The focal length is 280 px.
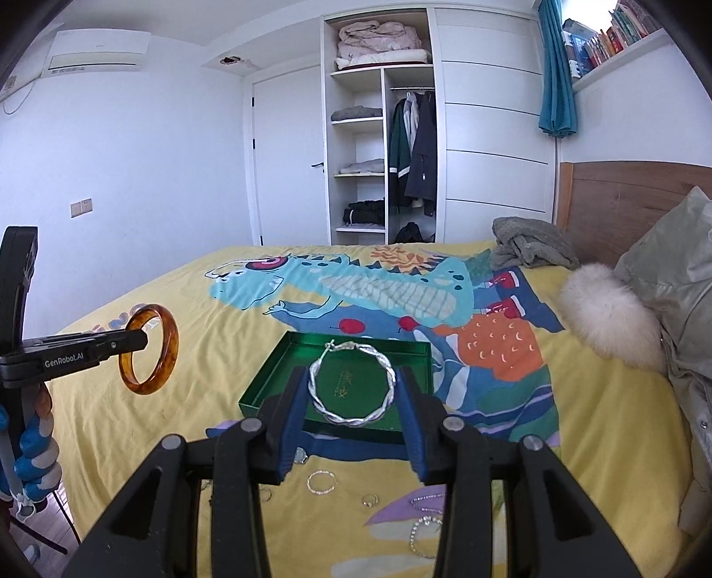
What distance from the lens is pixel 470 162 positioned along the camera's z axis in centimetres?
137.1

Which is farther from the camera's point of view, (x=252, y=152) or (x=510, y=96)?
(x=252, y=152)

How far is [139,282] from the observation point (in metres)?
1.566

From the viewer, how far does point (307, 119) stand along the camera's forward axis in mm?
2086

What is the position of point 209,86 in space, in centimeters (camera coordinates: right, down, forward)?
(-132.8, -187.6, 172.7)

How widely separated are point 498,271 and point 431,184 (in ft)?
2.997

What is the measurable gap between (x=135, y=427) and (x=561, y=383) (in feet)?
2.354

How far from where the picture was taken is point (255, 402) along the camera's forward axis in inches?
16.50

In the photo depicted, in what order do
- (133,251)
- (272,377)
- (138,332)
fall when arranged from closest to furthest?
(138,332) → (272,377) → (133,251)

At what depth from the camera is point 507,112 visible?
1.159 metres

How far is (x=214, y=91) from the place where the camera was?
1.810 metres

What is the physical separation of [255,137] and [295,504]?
2.869 meters

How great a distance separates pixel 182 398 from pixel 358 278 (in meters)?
0.647

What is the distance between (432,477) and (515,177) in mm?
1694

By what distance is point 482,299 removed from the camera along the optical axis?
716mm

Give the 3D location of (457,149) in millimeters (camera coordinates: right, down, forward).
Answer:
(583, -809, 1362)

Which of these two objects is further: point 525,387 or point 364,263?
point 364,263

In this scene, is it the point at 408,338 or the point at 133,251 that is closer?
the point at 408,338

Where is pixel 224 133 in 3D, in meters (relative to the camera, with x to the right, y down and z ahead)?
(-1.240, -1.489, 2.088)

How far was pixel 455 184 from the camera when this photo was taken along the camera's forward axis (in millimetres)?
1451

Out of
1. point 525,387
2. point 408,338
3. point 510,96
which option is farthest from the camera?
point 510,96

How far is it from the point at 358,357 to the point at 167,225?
79.41 inches

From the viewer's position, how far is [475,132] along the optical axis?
128.3cm
